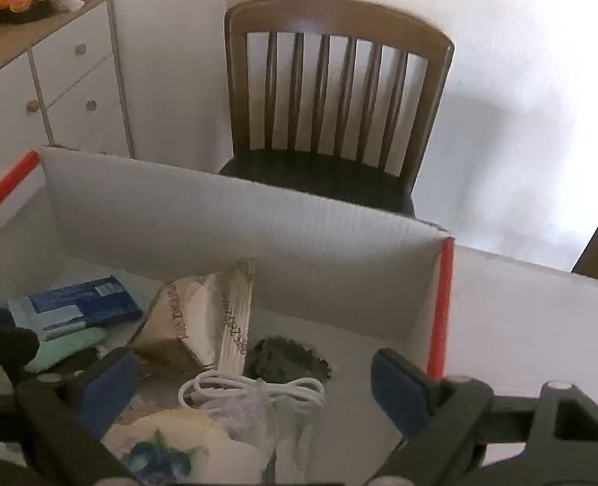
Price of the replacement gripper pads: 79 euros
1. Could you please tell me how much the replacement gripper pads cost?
The replacement gripper pads cost 79 euros.
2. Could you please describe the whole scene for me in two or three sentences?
An open, pale box with red along some of its edges holds a mix of items, including a wrapped packet, a coiled white cable and something with a picture of blueberries on it. Dark gripper fingers with blue pads reach in from the bottom of the view. Behind the box are a wooden chair and a cabinet with drawers, against a pale wall.
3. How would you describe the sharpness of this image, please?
Slightly soft and grainy.
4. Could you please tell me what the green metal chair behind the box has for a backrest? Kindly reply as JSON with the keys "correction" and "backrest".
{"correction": "The chair is brown and wooden, not green metal.", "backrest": "vertical slats"}
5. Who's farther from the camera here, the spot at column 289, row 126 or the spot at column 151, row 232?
the spot at column 289, row 126
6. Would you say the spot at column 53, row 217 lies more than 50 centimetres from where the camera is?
nope
